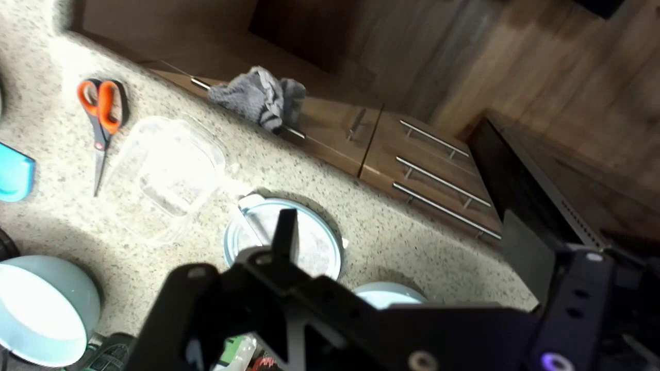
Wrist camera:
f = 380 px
Q1. Range to the point at (48, 288)? [mm]
A1. 663

Q2. Report the depth value at the point at (123, 317). [mm]
A2. 734

Q3. The point at (436, 86) and the point at (131, 178): distance? [mm]
A3. 993

